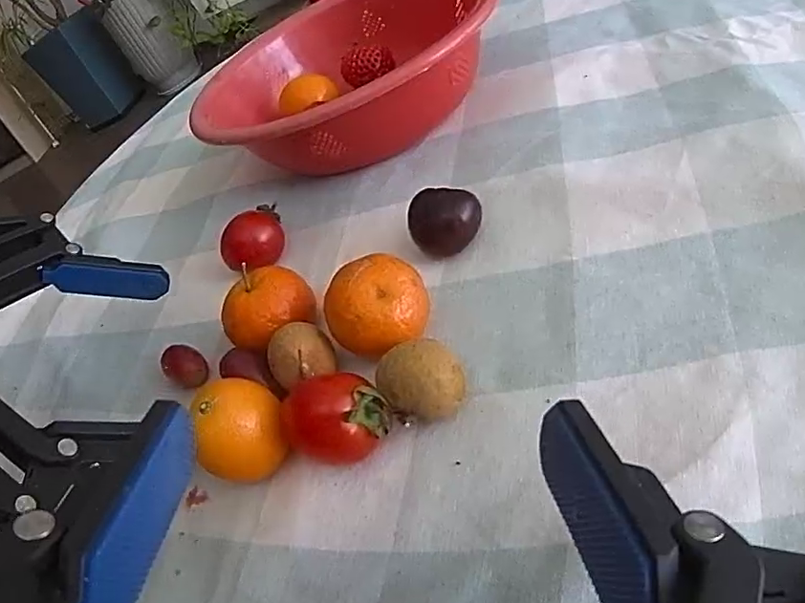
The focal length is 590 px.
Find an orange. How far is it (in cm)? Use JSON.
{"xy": [374, 302], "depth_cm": 19.9}
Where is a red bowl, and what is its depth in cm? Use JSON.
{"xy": [427, 13], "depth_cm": 36.4}
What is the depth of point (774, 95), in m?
0.211
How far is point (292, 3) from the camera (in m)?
2.184
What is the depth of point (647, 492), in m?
0.078
